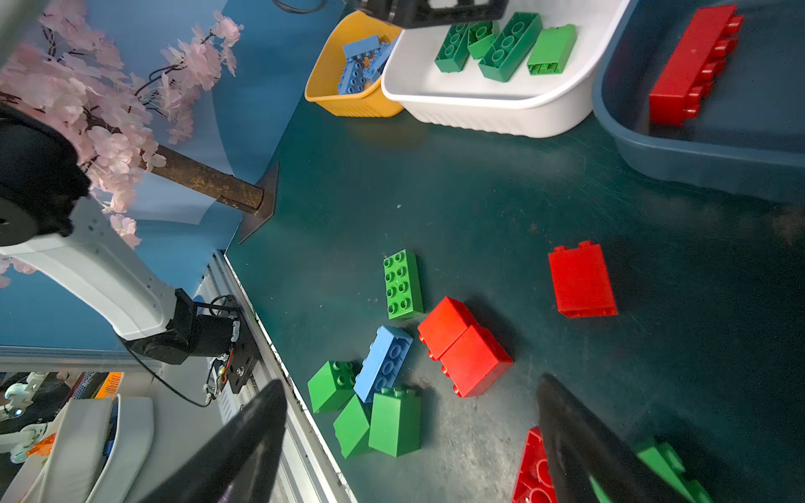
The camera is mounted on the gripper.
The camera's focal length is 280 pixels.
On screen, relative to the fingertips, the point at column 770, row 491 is lower.
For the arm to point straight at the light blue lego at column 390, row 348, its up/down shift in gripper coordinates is 5 inches down.
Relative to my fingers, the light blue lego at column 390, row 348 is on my left.
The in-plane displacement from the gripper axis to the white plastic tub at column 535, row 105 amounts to 4 inches right and 3 inches up.
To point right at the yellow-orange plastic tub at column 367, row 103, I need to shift 2 inches left and 2 inches up.
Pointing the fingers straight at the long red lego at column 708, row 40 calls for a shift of 8 inches right and 4 inches up.
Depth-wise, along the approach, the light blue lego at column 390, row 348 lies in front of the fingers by 5 inches.
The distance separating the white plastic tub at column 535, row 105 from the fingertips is 8 inches.
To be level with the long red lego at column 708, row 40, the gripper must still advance 6 inches.
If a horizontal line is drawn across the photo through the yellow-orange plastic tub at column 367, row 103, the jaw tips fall below it.
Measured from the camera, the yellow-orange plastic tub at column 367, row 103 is 16 inches away.
